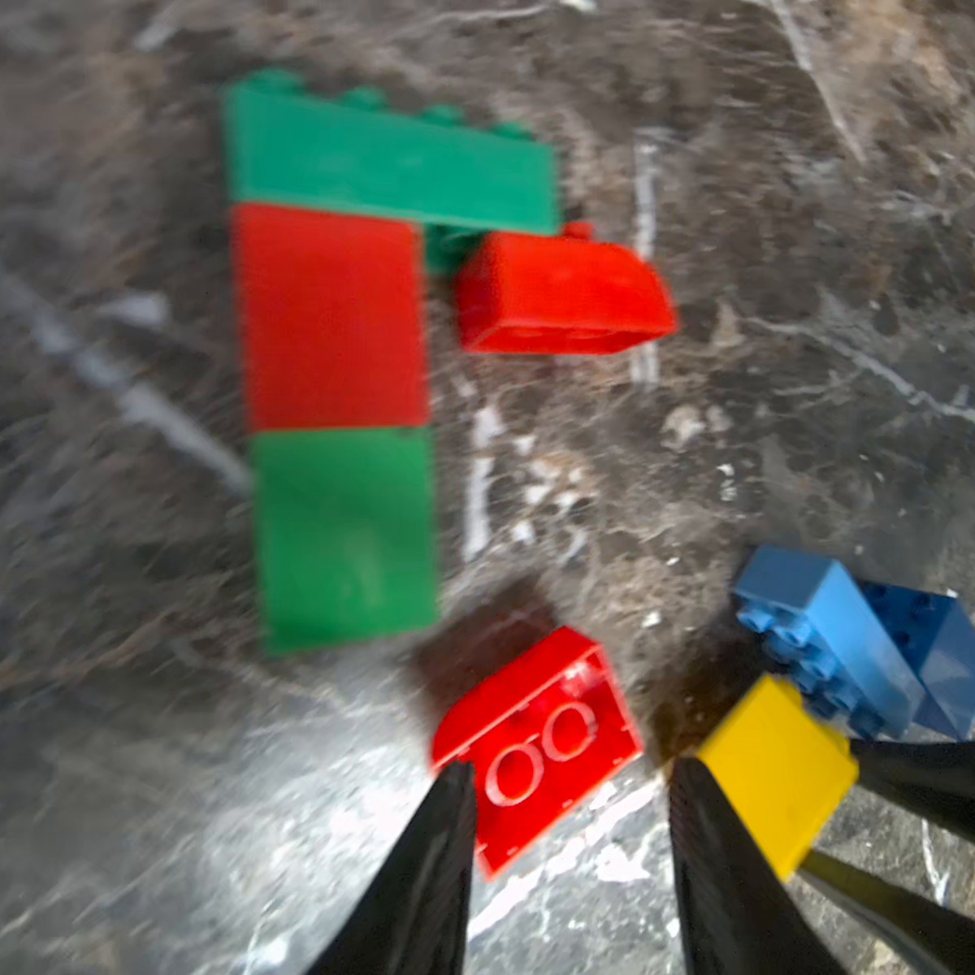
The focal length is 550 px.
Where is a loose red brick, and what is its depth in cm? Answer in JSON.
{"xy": [541, 752], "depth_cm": 13.7}
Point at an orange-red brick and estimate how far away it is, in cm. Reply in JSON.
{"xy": [561, 290], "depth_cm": 12.4}
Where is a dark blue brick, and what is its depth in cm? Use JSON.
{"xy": [935, 653], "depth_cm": 18.7}
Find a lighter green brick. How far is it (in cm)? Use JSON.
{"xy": [348, 536], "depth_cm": 10.5}
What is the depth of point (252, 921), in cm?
12.6
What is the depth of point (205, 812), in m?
0.12
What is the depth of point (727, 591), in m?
0.19
